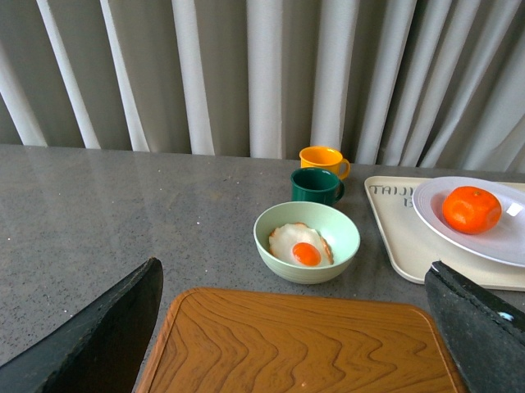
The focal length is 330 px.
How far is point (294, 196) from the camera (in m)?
0.50
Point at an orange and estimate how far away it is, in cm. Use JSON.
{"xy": [471, 209], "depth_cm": 45.6}
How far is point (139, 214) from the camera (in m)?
0.53
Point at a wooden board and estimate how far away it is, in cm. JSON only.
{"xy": [226, 340], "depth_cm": 32.5}
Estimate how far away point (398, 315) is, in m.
0.35
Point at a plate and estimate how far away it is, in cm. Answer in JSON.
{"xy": [500, 245], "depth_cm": 46.6}
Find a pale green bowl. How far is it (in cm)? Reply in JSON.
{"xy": [332, 224], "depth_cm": 44.7}
